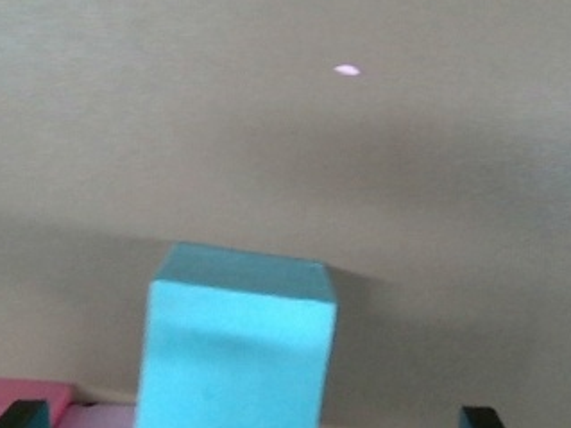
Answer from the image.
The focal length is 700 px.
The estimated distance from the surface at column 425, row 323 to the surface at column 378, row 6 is 0.13m.
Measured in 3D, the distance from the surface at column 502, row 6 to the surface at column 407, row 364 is 0.15m.
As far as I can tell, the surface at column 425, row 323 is 0.28m from the camera.
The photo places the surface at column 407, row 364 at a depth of 0.29m.
